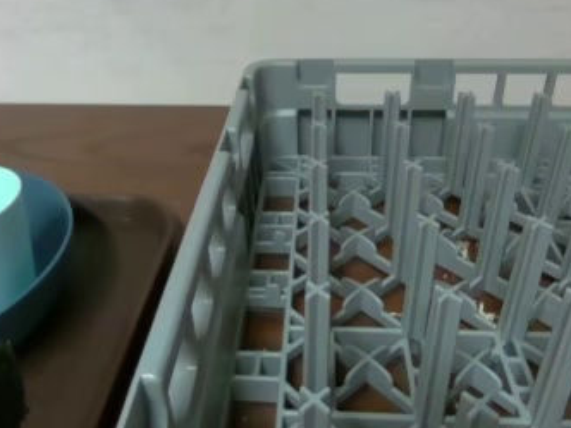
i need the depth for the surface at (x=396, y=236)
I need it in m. about 0.390 m
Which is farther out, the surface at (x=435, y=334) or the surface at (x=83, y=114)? the surface at (x=83, y=114)
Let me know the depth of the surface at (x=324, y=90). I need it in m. about 0.450 m
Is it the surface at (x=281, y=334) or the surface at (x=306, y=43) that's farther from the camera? the surface at (x=306, y=43)
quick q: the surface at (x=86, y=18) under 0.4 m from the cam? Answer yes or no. no
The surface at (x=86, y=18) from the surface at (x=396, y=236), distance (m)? about 0.407 m
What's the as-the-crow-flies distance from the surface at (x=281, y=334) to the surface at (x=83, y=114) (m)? about 0.395 m
